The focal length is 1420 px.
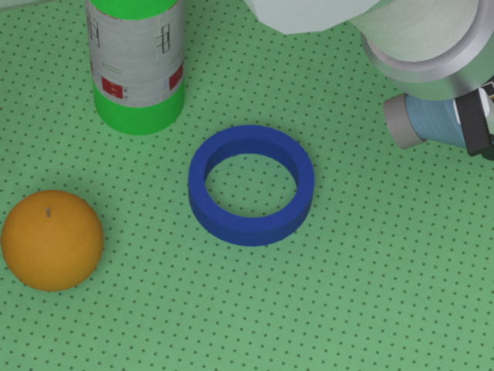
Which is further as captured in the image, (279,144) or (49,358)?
(279,144)

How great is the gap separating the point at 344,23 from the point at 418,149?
0.143 metres

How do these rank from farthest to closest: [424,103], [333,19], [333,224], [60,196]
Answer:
[333,224] > [60,196] > [424,103] > [333,19]

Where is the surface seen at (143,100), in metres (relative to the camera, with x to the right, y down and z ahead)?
(-0.083, -0.067, 1.133)

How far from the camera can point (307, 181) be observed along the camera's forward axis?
1.127 meters

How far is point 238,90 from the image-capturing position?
1.202m

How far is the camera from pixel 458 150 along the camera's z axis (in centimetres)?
117.7

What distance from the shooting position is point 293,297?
109.8 centimetres

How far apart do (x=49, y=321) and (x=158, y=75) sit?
20.8 centimetres

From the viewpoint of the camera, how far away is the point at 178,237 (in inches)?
44.20

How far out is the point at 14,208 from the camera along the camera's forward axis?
41.88 inches

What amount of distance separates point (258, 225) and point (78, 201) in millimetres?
142

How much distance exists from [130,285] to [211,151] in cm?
12.8

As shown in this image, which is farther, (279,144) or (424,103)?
(279,144)

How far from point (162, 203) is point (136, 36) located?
0.483 feet

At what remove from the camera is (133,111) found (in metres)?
1.145

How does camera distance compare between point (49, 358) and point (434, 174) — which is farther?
point (434, 174)

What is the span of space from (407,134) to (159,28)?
1.098 ft

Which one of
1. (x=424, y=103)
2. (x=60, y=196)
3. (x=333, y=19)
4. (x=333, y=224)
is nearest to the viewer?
(x=333, y=19)

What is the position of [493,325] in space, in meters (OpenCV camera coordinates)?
(0.189, 0.108, 1.090)

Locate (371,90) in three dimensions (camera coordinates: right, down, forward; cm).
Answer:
(10.6, -8.0, 120.7)

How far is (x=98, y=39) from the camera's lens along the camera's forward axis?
3.560ft

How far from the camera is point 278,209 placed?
1.140 meters
